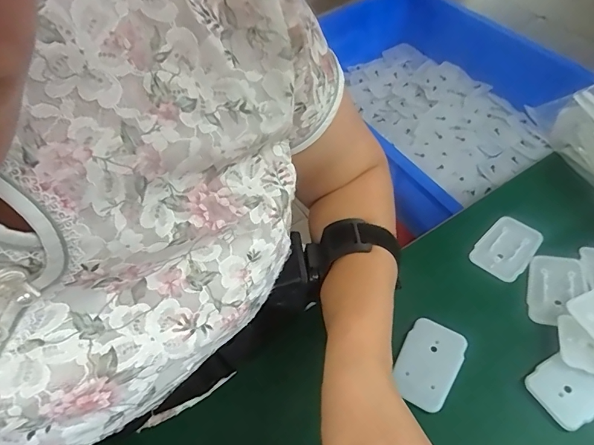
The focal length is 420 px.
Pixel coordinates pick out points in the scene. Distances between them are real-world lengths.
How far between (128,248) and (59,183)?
0.131 feet

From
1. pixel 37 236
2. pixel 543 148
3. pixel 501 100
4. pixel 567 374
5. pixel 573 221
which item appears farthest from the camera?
pixel 501 100

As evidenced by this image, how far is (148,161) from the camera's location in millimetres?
178

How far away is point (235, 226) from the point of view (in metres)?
0.226

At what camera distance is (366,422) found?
214mm

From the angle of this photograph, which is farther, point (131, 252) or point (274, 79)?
point (274, 79)

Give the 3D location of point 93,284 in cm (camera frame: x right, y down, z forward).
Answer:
(-9.8, 3.0, 20.1)

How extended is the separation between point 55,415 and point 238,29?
0.203 metres

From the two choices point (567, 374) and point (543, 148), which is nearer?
point (567, 374)

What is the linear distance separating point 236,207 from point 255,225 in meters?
0.016

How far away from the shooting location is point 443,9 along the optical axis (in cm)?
85.4

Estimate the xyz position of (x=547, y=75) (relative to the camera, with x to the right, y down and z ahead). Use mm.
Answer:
(432, -254, 722)

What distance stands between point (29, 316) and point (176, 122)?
113 millimetres

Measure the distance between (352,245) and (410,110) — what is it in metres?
0.581

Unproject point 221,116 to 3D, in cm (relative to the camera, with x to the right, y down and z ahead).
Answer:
(-3.6, -5.1, 20.1)

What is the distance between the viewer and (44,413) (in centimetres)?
19.1

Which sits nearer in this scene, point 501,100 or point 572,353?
point 572,353

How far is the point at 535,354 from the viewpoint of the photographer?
1.152 feet

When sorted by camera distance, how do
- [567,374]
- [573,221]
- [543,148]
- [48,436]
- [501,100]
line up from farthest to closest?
[501,100] > [543,148] > [573,221] > [567,374] > [48,436]

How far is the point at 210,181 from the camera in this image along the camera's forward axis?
22.2 cm

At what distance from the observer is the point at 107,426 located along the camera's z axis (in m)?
0.230

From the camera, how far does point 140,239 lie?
0.188m

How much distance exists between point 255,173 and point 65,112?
104 millimetres
